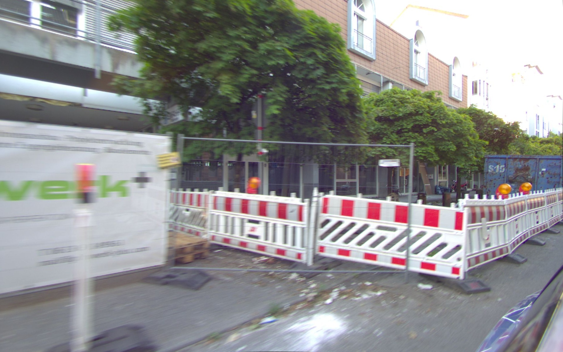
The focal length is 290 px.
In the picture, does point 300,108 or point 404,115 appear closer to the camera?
point 300,108

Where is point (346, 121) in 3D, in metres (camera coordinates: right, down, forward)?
(1.52, -1.10, 6.46)

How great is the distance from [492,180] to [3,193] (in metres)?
15.3

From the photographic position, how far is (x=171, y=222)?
23.7 ft

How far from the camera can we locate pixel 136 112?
33.7ft

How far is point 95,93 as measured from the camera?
30.9 ft

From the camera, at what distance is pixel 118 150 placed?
143 inches

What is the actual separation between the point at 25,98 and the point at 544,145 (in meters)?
35.7

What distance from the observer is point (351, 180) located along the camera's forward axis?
59.9 ft

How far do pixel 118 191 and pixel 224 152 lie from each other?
8.94ft

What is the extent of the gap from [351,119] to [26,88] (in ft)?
30.0

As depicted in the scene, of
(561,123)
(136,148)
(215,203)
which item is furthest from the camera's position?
(561,123)

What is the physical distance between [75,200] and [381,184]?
62.9 feet

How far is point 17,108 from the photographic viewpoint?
991 cm

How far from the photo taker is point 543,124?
54.4 m

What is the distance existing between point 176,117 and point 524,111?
48.2 m

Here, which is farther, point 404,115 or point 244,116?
point 404,115

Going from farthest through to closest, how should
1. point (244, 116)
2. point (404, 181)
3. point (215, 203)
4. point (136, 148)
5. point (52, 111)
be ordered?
1. point (404, 181)
2. point (52, 111)
3. point (244, 116)
4. point (215, 203)
5. point (136, 148)

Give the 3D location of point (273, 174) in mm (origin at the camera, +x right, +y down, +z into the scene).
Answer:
(-226, 61, 14291)

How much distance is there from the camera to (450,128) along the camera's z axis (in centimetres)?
924

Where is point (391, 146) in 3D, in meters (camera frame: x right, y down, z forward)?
(3.72, -0.84, 9.54)

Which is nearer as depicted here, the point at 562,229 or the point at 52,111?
the point at 562,229

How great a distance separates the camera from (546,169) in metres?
11.2
